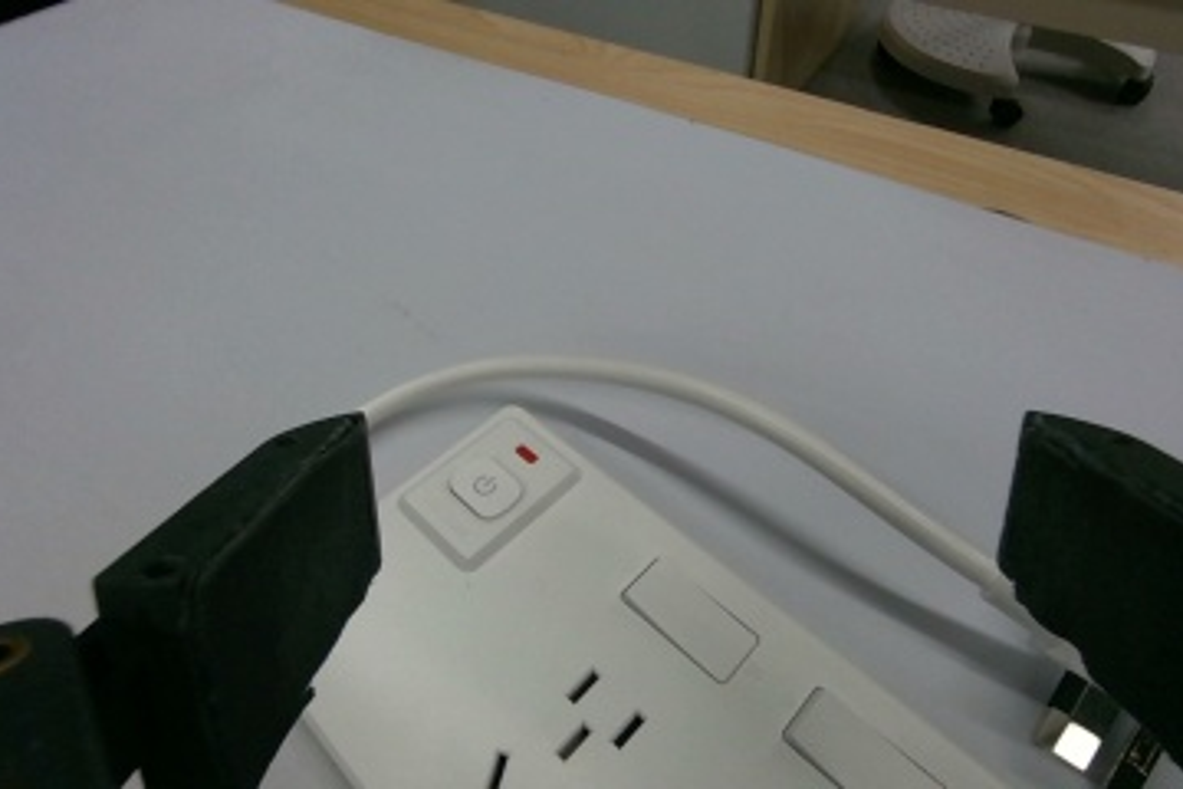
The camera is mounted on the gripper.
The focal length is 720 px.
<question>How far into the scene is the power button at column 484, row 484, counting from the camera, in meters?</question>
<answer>0.176 m.</answer>
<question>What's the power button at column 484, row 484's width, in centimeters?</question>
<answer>1.3 cm.</answer>
